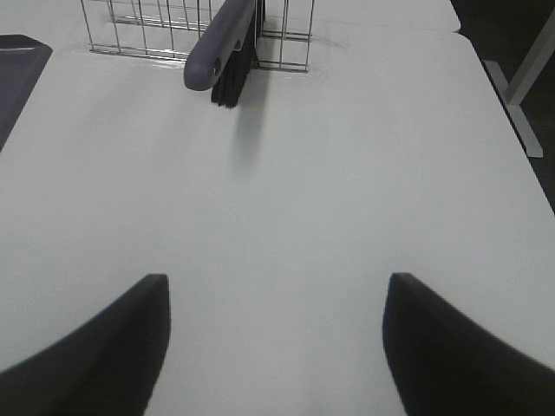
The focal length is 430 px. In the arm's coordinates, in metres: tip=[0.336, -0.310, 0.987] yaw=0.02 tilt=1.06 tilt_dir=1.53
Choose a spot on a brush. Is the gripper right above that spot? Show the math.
Brush: at (227, 42)
Spot straight below the gripper: below the image
Offset right in the image: about -0.029 m
Offset up in the image: about 0.302 m
Image right, in the arm's axes = (cos(yaw), sin(yaw)) = (cos(0.02), sin(0.02)) = (1.000, 0.020)
Image up, in the arm's axes = (-sin(yaw), cos(yaw)) = (-0.020, 1.000)
Move = offset right * image right + offset up * image up = -0.029 * (1.000, 0.020) + 0.302 * (-0.020, 1.000) = (-0.035, 0.301) m
Goal = tip + move = (0.336, -0.310) + (-0.035, 0.301) = (0.301, -0.009) m
Distance to move = sqrt((-0.035)^2 + 0.301^2) = 0.303 m
Lined up (within 0.02 m)? 0.303 >= 0.02, so no
